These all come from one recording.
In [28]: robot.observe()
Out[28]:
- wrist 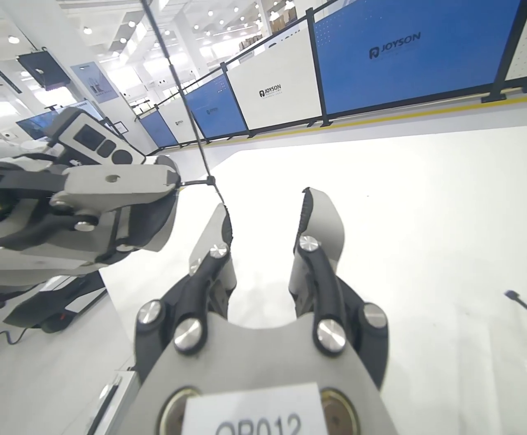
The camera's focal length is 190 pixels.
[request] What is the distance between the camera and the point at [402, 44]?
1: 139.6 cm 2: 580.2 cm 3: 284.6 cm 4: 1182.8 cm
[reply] 1
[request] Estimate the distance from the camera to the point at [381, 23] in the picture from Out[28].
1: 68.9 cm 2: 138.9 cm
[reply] 2
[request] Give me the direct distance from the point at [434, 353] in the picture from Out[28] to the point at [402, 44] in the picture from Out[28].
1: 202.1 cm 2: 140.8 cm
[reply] 1
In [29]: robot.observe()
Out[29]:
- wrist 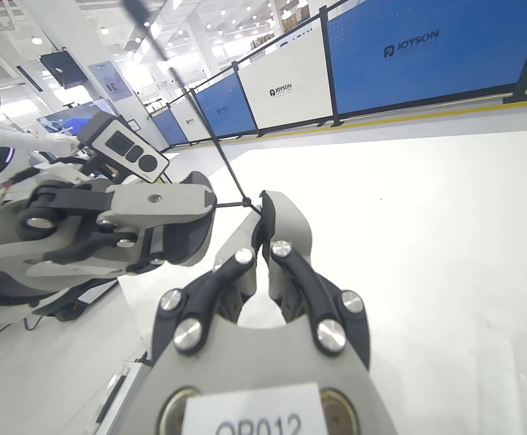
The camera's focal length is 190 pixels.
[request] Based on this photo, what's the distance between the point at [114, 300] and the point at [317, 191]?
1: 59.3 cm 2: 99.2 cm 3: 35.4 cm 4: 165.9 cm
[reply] 4
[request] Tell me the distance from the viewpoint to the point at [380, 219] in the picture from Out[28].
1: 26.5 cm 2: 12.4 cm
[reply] 1
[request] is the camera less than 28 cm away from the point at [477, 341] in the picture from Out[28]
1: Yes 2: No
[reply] 1
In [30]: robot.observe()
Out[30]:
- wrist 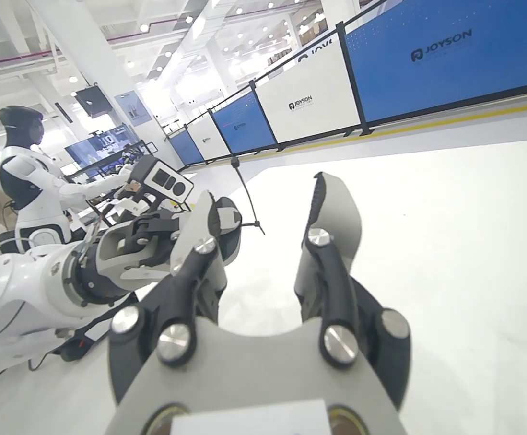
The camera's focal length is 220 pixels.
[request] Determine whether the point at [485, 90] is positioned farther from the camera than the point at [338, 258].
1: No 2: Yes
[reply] 2
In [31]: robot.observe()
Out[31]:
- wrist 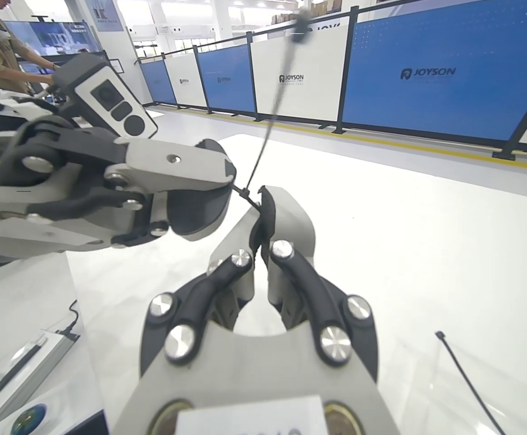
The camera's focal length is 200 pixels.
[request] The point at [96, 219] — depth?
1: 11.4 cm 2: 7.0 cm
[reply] 1
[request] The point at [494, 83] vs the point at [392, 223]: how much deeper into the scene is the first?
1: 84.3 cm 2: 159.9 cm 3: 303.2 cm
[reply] 1
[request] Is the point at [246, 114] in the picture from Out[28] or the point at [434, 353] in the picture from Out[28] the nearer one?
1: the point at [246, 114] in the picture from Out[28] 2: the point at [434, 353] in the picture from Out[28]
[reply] 2
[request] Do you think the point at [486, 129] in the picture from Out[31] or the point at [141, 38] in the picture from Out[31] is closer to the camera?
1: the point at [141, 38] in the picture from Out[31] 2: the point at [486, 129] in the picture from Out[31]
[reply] 2
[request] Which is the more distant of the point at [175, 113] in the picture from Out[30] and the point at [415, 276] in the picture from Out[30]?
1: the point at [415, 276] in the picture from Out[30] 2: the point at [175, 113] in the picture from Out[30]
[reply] 2
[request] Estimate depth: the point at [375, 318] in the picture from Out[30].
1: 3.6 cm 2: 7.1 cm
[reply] 2
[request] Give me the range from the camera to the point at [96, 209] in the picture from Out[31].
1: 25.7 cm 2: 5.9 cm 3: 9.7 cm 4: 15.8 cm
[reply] 3
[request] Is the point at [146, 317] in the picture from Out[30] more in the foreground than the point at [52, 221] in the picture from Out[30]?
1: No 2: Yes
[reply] 2
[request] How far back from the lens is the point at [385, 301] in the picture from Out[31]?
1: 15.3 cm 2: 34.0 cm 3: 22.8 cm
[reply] 3
